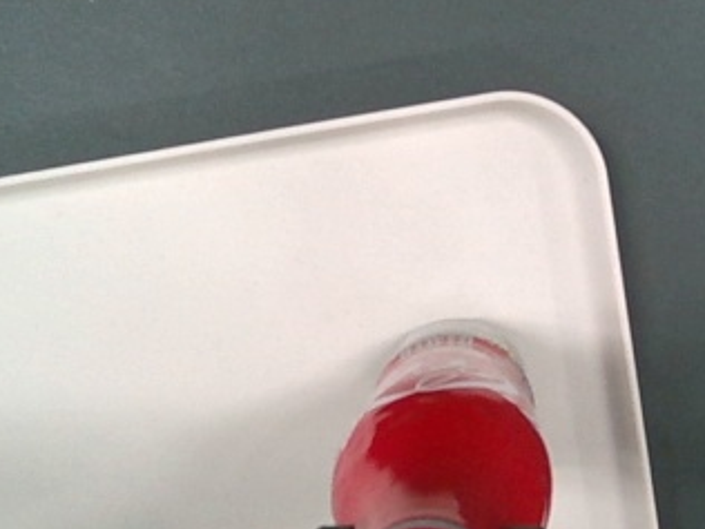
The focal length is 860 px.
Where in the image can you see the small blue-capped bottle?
No small blue-capped bottle in view, so I can't say.
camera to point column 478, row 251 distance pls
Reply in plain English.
10.9 inches or so.
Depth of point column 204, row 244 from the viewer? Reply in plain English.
Point column 204, row 244 sits about 11.4 inches away.
